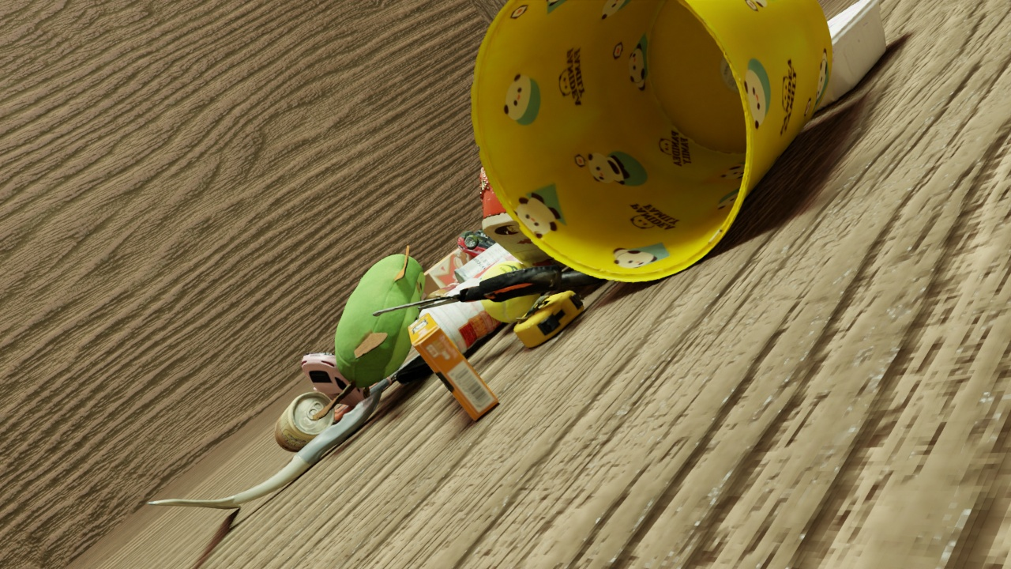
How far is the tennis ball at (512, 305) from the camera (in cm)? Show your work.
Opposite edges: (509, 260), (509, 323)
Real size across the view ≈ 6.6 cm
Apparent size = 323 - 260 = 63 px
Focal length ≈ 720 px
Distance = focal length * real size / apparent size = 720 * 6.6 / 63 = 75.4 cm
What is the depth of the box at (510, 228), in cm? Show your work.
Opposite edges: (480, 170), (549, 261)
Real size across the view ≈ 11.6 cm
Apparent size = sqrt((549 - 480)^2 + (261 - 170)^2) = 114 px
Distance = focal length * real size / apparent size = 720 * 11.6 / 114 = 73.3 cm
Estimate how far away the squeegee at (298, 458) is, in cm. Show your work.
Opposite edges: (154, 504), (385, 386)
Real size across the view ≈ 30.2 cm
Apparent size = sqrt((385 - 154)^2 + (504 - 386)^2) = 259 px
Distance = focal length * real size / apparent size = 720 * 30.2 / 259 = 84.0 cm
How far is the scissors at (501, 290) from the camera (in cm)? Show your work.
Opposite edges: (373, 315), (598, 278)
Real size across the view ≈ 21.3 cm
Apparent size = sqrt((598 - 373)^2 + (315 - 278)^2) = 228 px
Distance = focal length * real size / apparent size = 720 * 21.3 / 228 = 67.3 cm
